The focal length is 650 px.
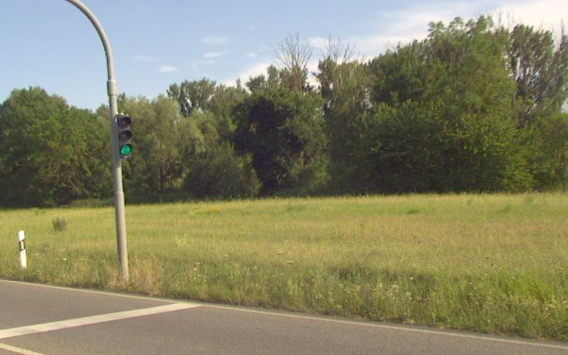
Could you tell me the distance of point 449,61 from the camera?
50360 mm

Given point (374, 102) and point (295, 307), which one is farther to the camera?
point (374, 102)

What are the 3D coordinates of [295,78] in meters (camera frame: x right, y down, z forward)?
(1.29, -11.57, 79.51)

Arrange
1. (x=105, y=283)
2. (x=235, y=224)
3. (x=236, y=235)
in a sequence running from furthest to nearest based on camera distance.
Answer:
(x=235, y=224) > (x=236, y=235) > (x=105, y=283)

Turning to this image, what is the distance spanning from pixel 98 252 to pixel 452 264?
8.45 metres

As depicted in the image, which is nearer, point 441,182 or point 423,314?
point 423,314

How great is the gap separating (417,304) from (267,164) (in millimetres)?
59811

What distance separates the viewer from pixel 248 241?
15757 mm

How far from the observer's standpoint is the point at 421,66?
57.2 m

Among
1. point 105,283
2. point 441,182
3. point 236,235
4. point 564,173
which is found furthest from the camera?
point 441,182

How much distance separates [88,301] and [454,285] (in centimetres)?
568

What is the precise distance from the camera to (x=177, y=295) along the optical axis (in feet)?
35.6

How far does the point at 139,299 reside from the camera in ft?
35.1

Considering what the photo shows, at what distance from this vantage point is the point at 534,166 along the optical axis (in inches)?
1773

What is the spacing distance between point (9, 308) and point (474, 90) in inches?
1863

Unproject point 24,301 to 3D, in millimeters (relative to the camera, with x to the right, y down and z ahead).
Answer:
(-4289, 1988, 10322)

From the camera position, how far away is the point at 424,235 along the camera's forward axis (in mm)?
14902

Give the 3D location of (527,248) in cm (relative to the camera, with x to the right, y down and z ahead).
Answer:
(426, 122, 1194)

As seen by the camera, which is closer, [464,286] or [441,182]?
[464,286]

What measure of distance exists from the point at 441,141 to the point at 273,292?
3952 centimetres

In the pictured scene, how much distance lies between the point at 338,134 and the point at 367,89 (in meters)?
4.75

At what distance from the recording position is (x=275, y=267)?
456 inches

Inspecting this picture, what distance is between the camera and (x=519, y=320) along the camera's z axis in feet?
25.8
